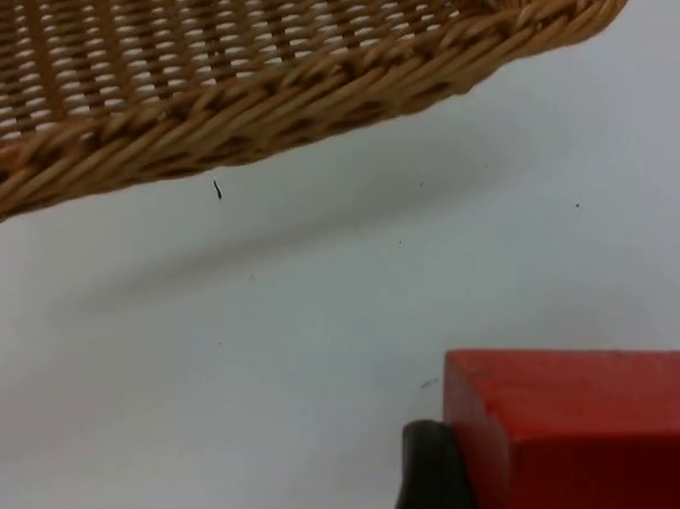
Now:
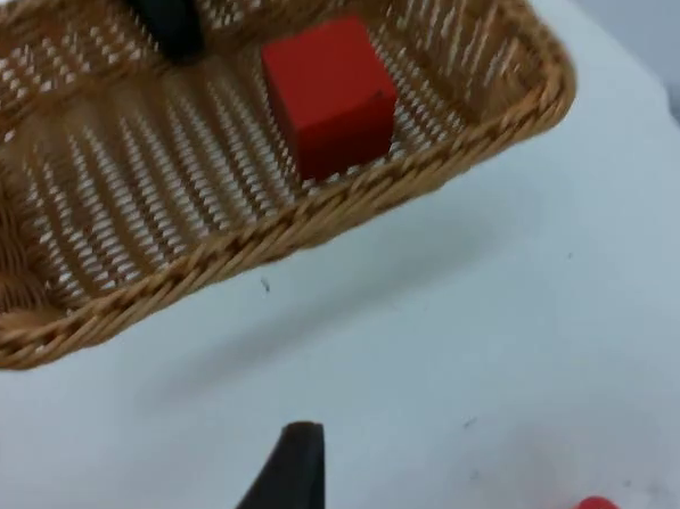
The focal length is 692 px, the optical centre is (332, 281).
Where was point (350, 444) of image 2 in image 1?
[276, 390]
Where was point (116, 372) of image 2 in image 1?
[17, 270]
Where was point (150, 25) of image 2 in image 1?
out of view
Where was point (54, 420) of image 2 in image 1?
out of view
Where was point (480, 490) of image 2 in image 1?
hidden
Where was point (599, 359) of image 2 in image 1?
[577, 331]
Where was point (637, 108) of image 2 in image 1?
out of view
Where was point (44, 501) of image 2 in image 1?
out of view
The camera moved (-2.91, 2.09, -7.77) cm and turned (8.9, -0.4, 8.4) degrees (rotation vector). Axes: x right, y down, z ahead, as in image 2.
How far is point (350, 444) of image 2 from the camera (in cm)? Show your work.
Match in image 1: (276, 390)
Lens distortion: small
With the camera's turn undone = (276, 390) rotated by (-8.9, 0.4, -8.4) degrees = (304, 510)
Parallax in y = 510 - 444 = 66 px
Pixels from centre = 510 - 281 = 229 px
Depth = (focal length × move down - pixels from centre × move ahead) / parallax = (692 × 2.09 - 229 × (-7.77)) / 66 = (1446.28 - (-1779.33)) / 66 = 3225.61 / 66 = 48.9 cm
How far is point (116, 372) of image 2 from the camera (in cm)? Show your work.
Match in image 1: (17, 270)
Lens distortion: small
With the camera's turn undone = (17, 270) rotated by (-8.9, 0.4, -8.4) degrees = (28, 424)
Parallax in x = 28 - 116 = -88 px
Pixels from centre = 28 - 332 = -304 px
Depth = (focal length × move right - pixels from centre × move ahead) / parallax = (692 × (-2.91) - (-304) × (-7.77)) / (-88) = (-2013.72 - 2362.08) / (-88) = -4375.8 / (-88) = 49.7 cm
